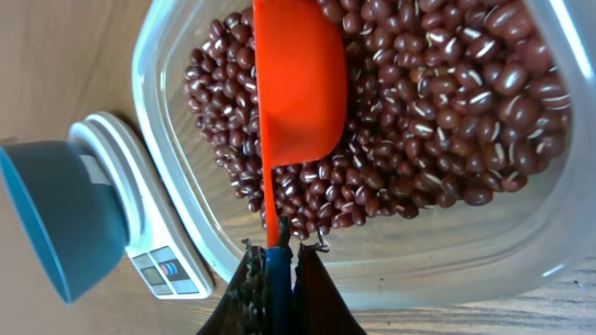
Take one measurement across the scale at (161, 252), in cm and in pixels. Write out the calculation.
True size: about 21.5 cm
Edges: (91, 114), (186, 298)
Apparent size = sqrt((186 - 91)^2 + (298 - 114)^2) = 207 px
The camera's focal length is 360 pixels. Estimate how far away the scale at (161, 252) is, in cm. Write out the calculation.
Distance from the camera = focal length * true size / apparent size = 360 * 21.5 / 207 = 37.4 cm
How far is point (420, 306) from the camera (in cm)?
18.2
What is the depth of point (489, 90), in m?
0.085
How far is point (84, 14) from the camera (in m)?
0.366
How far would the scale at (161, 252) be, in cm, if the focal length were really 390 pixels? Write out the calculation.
Distance from the camera = focal length * true size / apparent size = 390 * 21.5 / 207 = 40.5 cm
